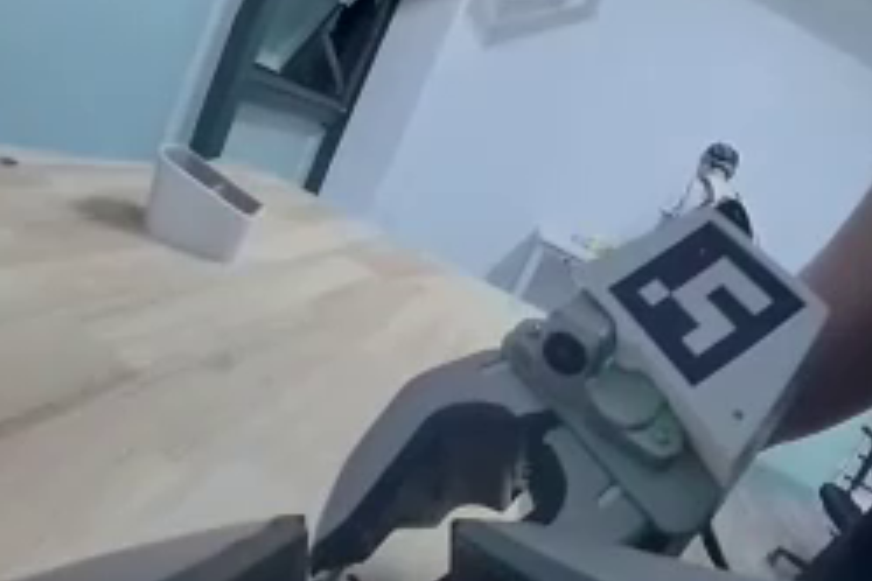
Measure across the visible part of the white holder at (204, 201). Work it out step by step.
Actual size ≈ 11.9 cm
Opposite edges: (153, 184), (247, 231)
Size in the image = √((247 − 153)² + (231 − 184)²) = 105 px
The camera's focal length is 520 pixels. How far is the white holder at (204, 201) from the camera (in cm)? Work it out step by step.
Distance from the camera = focal length × actual size ÷ size in the image = 520 × 11.9 ÷ 105 = 58.9 cm
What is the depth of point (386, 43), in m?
2.425
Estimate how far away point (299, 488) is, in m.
0.297
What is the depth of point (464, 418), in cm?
20.8
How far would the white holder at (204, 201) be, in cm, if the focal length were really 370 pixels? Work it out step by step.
Distance from the camera = focal length × actual size ÷ size in the image = 370 × 11.9 ÷ 105 = 41.9 cm
